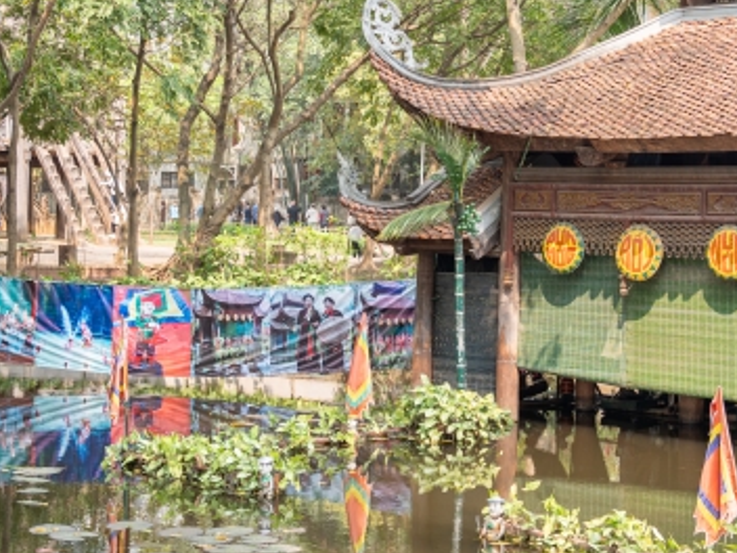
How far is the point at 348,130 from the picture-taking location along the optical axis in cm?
5108

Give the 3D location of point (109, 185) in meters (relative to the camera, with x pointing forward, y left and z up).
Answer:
(42.47, 7.78, 2.79)

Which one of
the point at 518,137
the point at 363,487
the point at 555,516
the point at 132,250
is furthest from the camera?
the point at 132,250

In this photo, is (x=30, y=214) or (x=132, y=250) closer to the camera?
(x=132, y=250)

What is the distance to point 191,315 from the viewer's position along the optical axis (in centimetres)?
2234

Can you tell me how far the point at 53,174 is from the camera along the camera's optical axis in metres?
37.2

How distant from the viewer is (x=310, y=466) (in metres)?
15.3

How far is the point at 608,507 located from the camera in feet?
43.8

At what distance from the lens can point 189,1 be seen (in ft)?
83.5

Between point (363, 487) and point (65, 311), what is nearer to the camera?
point (363, 487)

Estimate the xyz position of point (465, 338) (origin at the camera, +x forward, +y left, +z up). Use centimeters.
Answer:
(1937, -138, -86)

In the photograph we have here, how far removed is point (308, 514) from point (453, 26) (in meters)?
19.2

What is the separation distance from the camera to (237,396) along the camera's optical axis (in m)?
20.0

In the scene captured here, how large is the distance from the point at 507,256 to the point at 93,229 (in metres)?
32.7

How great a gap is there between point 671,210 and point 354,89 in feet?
73.9

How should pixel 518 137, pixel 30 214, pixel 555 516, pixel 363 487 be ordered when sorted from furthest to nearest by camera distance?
pixel 30 214
pixel 518 137
pixel 363 487
pixel 555 516

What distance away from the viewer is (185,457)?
14.2m

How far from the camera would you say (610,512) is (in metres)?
12.5

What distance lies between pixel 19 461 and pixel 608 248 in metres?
7.42

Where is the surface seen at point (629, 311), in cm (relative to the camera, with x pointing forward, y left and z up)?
(1710, -327, -43)

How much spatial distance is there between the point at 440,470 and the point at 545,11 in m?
16.7

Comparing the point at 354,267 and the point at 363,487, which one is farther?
the point at 354,267

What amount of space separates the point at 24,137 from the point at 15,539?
25.8 m
